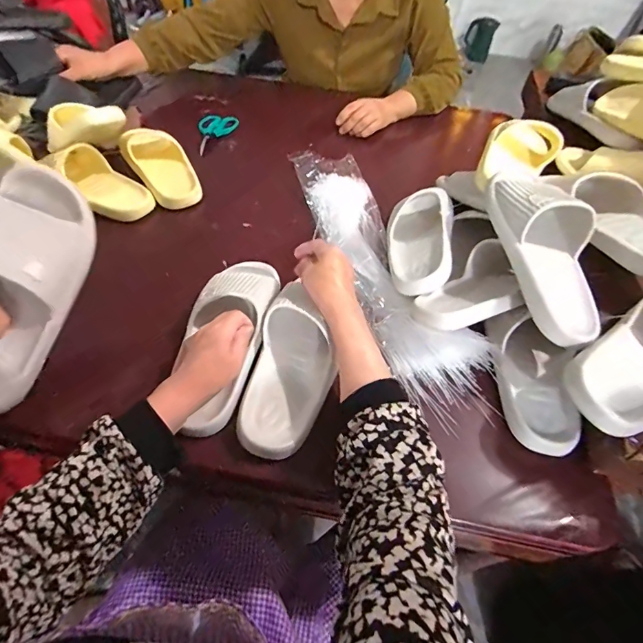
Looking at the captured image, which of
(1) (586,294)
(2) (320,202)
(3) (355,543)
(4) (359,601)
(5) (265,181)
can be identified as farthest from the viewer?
(5) (265,181)

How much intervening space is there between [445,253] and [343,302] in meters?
0.19

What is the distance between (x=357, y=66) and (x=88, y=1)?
77.8 cm

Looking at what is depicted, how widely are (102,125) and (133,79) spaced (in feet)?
1.09

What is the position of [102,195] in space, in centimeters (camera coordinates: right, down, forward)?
(-39.0, -22.4, 70.6)

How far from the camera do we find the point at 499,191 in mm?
566

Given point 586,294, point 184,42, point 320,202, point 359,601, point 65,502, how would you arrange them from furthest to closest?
point 184,42 → point 320,202 → point 586,294 → point 65,502 → point 359,601

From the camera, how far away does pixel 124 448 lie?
1.287 feet

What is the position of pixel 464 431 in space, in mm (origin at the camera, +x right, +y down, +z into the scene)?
(174, 133, 498)

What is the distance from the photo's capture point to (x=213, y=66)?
3.298 ft

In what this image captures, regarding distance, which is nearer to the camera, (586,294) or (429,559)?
(429,559)

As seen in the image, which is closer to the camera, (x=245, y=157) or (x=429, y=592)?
(x=429, y=592)

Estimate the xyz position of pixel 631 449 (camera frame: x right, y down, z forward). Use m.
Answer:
(0.314, 0.129, 0.418)

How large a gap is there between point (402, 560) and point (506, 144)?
68.9 cm

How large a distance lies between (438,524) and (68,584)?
0.34 metres

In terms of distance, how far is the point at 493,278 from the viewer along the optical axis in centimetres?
62.0

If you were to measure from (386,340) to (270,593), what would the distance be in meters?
0.40

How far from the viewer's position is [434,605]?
0.26m

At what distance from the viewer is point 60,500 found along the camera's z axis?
1.187 ft

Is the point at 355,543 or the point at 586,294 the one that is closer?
the point at 355,543

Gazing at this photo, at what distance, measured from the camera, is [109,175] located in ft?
2.39

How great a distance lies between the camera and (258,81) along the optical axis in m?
1.04

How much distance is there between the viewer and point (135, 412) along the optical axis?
0.46 m
